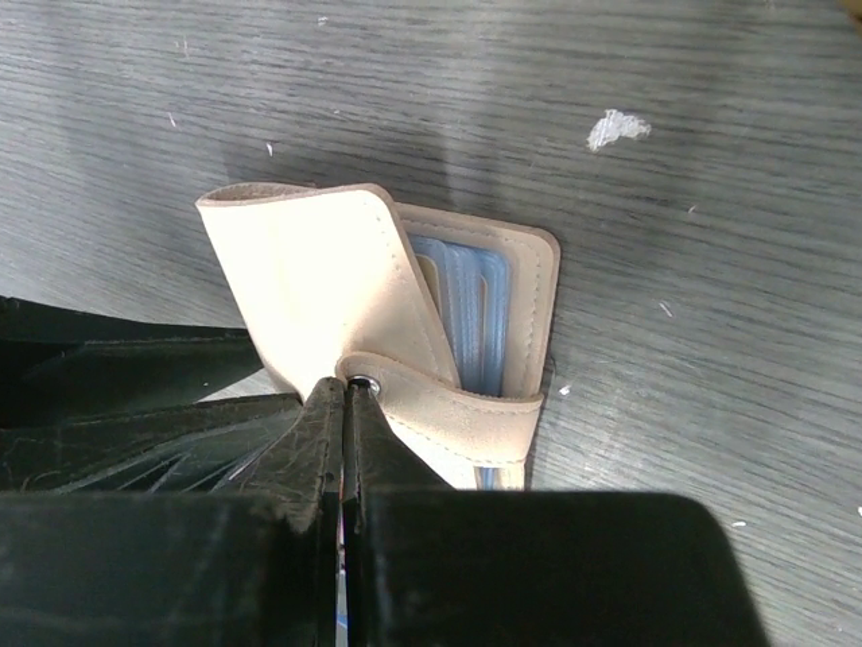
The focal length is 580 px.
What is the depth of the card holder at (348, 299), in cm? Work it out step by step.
Real size ≈ 8.2 cm
Opposite edges: (229, 285), (542, 370)
Size in the image = sqrt((542 - 229)^2 + (370 - 285)^2) = 324 px
Distance = focal length * real size / size in the image = 580 * 8.2 / 324 = 14.7 cm
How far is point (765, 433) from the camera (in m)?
0.119
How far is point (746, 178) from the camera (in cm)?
9.6
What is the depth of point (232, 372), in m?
0.187
